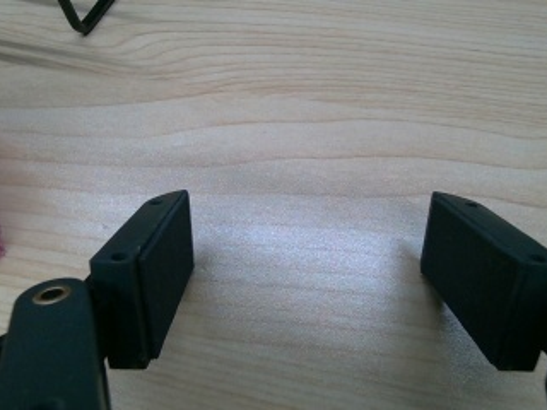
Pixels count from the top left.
Query: Give me the depth of the spot at (423, 53). I need it in centimeters. Tell me briefly.
Result: From the viewpoint of this photo, the spot at (423, 53) is 14.7 centimeters away.
Query: Give me the depth of the spot at (376, 135). I need it in centimeters. Tell me briefly.
Result: From the viewpoint of this photo, the spot at (376, 135) is 12.8 centimeters away.
Query: Give me the depth of the spot at (359, 89). I need it in centimeters. Tell me briefly.
Result: From the viewpoint of this photo, the spot at (359, 89) is 13.8 centimeters away.
Query: Give me the depth of the spot at (149, 325). I need it in centimeters. Tell me briefly.
Result: From the viewpoint of this photo, the spot at (149, 325) is 6.8 centimeters away.
Query: Give me the depth of the spot at (182, 176). I need it in centimeters. Tell me briefly.
Result: From the viewpoint of this photo, the spot at (182, 176) is 12.1 centimeters away.
